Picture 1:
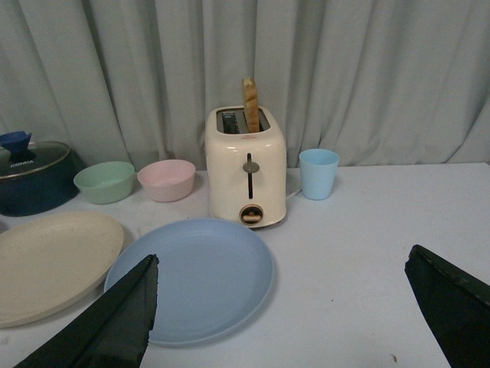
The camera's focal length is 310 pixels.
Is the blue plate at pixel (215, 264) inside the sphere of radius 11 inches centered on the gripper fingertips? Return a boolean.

false

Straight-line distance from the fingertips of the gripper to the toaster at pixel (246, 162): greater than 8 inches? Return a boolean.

true

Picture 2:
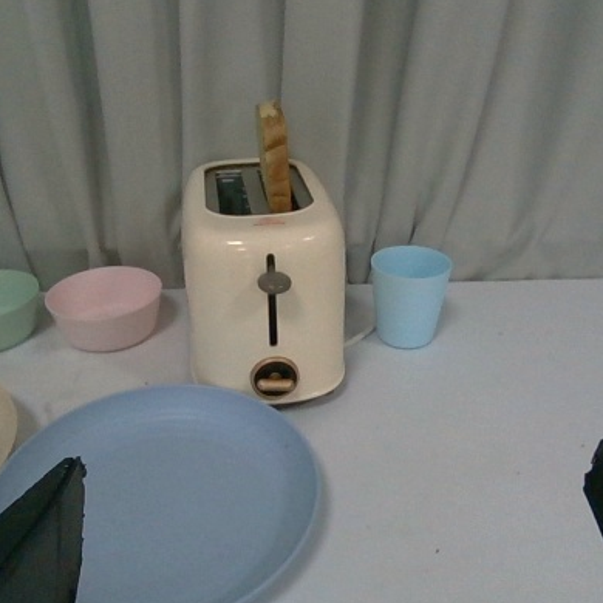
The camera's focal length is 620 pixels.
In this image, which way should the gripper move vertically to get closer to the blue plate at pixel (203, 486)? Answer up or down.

down

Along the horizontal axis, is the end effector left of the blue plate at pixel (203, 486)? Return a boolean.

false

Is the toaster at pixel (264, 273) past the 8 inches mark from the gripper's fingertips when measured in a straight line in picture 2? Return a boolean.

true

